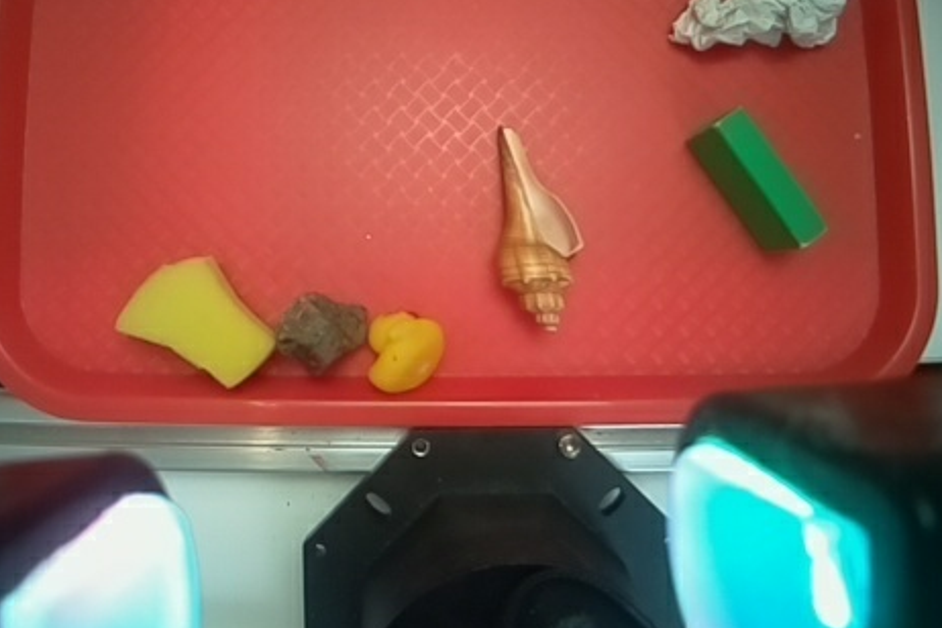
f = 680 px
What's your best estimate of how long the green block is? Measure in inches. Number only.
2.3
Could you tell me the width of the brown rock? Measure in inches. Number only.
1.2
Width across the green block, please. Measure in inches. Number only.
1.1
Straight-line distance, the seashell @ (535, 237) to the small yellow toy @ (406, 351)? Measure in inches. Number only.
2.6
width check, the small yellow toy vs 0.6 inches: is it wider
yes
If you measured straight from the green block @ (755, 178) to the yellow sponge @ (196, 319) with a ruler, what would you get? Measure in inches. Number only.
8.8
